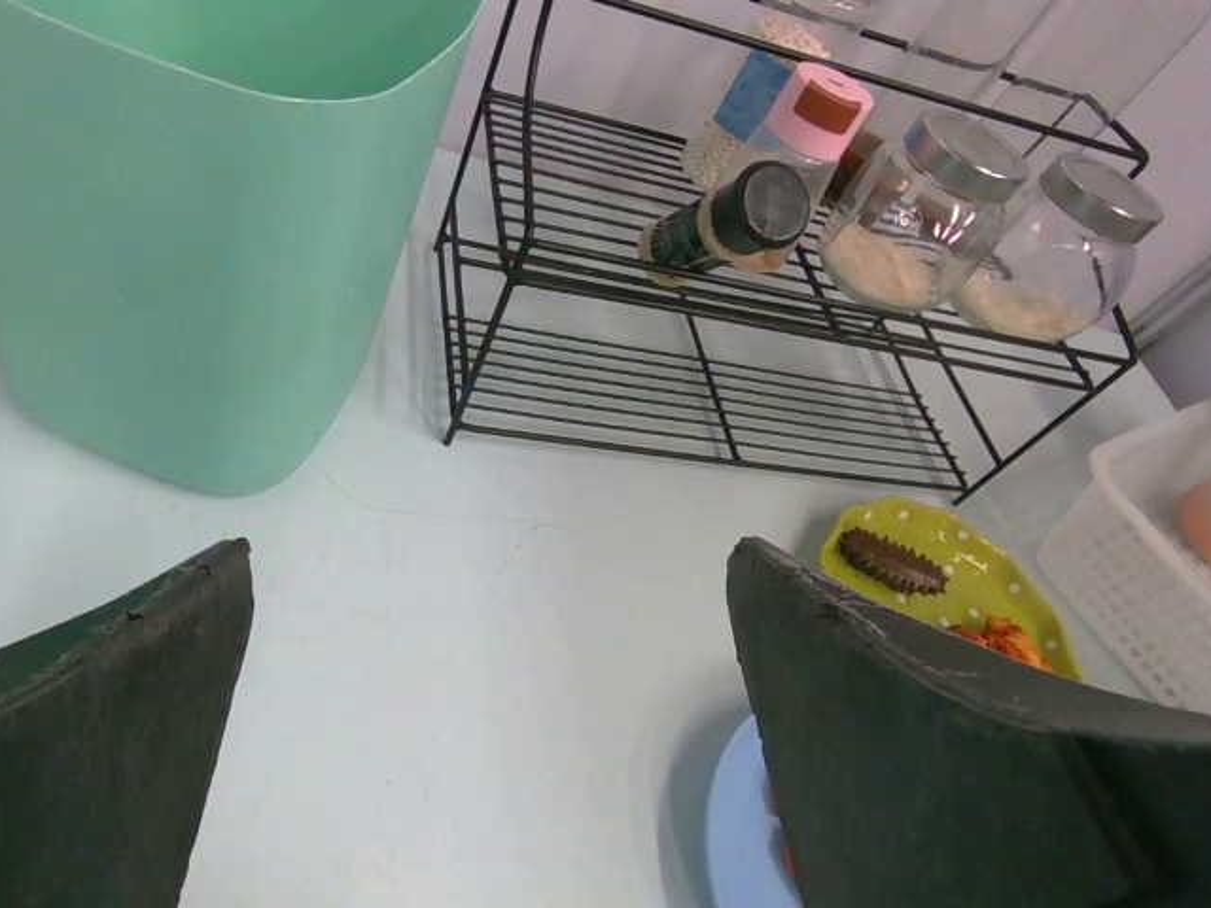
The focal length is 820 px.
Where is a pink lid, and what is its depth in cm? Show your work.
Pixel: (818, 114)
Edge pixels: (796, 152), (842, 74)
Apparent size = sqrt((842 - 796)^2 + (152 - 74)^2) = 91 px
Physical size ≈ 4.8 cm
Depth = focal length * physical size / apparent size = 820 * 4.8 / 91 = 43.3 cm
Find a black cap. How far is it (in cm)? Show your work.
Pixel: (761, 207)
Edge pixels: (712, 217), (808, 196)
Apparent size = sqrt((808 - 712)^2 + (217 - 196)^2) = 98 px
Physical size ≈ 4.5 cm
Depth = focal length * physical size / apparent size = 820 * 4.5 / 98 = 37.7 cm
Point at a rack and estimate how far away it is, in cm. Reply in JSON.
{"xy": [606, 360], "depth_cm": 62.5}
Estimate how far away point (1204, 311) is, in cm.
88.1
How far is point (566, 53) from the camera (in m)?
0.679
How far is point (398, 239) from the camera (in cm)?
39.4
